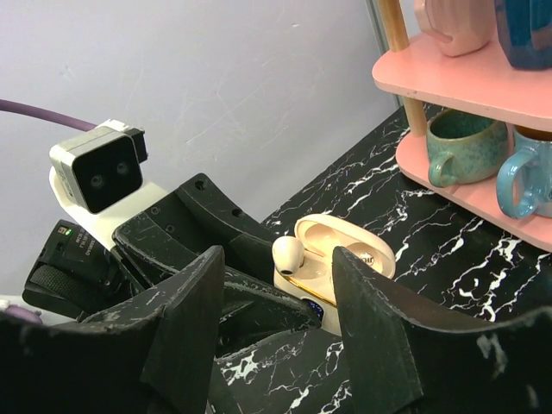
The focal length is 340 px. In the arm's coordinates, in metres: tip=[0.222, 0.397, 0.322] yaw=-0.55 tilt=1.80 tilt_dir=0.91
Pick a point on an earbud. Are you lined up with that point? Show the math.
Earbud: pixel (288, 249)
Spot straight below the gripper: (296, 285)
Error right in the picture ~ 0.003 m
Error up in the picture ~ 0.008 m
Picture right, in the arm's axes = (cos(yaw), sin(yaw)) = (cos(-0.55), sin(-0.55)) = (0.853, -0.523)
Picture up, in the arm's axes = (-sin(yaw), cos(yaw)) = (0.523, 0.853)
Move = error right * picture right + error up * picture up = 0.003 * (0.853, -0.523) + 0.008 * (0.523, 0.853) = (0.007, 0.005) m
New position = tip + move = (0.222, 0.397) + (0.007, 0.005) = (0.229, 0.402) m
Distance to move = sqrt(0.007**2 + 0.005**2) = 0.009 m
Lined up (within 0.02 m)? 0.009 < 0.02, so yes
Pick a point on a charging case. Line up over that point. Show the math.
Charging case: pixel (321, 232)
Spot straight below the gripper: (296, 285)
Error right in the picture ~ 0.019 m
Error up in the picture ~ 0.021 m
Picture right, in the arm's axes = (cos(yaw), sin(yaw)) = (cos(-0.55), sin(-0.55)) = (0.853, -0.523)
Picture up, in the arm's axes = (-sin(yaw), cos(yaw)) = (0.523, 0.853)
Move = error right * picture right + error up * picture up = 0.019 * (0.853, -0.523) + 0.021 * (0.523, 0.853) = (0.027, 0.008) m
New position = tip + move = (0.222, 0.397) + (0.027, 0.008) = (0.249, 0.405) m
Distance to move = sqrt(0.027**2 + 0.008**2) = 0.028 m
Lined up to begin with (within 0.02 m)? 0.028 >= 0.02, so no
